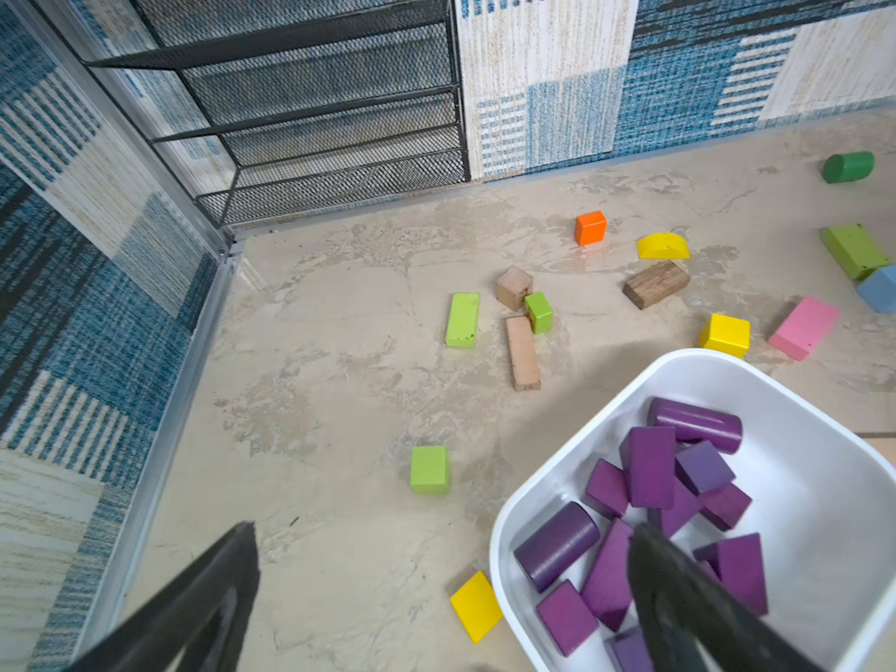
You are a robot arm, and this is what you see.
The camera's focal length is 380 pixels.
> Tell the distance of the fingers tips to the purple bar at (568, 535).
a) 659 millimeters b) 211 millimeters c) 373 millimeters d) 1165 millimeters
b
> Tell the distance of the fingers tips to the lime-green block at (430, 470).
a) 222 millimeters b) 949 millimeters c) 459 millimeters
a
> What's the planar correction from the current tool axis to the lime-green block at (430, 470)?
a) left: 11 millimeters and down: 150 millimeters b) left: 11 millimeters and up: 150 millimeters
a
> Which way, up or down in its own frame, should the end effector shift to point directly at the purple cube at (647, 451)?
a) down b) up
a
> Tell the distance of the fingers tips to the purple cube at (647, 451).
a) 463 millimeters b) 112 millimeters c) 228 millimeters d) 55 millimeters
c
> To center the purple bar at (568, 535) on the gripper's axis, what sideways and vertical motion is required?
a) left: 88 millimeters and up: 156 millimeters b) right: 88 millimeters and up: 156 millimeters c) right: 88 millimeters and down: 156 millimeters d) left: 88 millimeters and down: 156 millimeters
c
